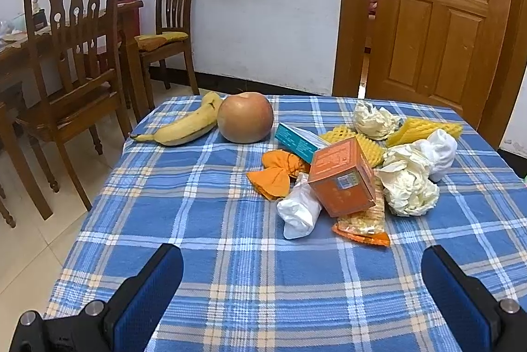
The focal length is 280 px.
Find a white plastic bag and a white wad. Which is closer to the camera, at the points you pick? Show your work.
White plastic bag: pixel (301, 213), depth ~ 23.4 cm
White wad: pixel (439, 148), depth ~ 29.0 cm
Comparison: 23.4 < 29.0
Closer to the camera: white plastic bag
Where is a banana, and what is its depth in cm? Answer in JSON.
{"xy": [185, 127], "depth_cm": 34.5}
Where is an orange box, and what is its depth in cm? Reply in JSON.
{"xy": [343, 179], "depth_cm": 22.5}
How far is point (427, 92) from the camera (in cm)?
160.5
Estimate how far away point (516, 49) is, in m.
0.992
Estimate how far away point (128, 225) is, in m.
0.237
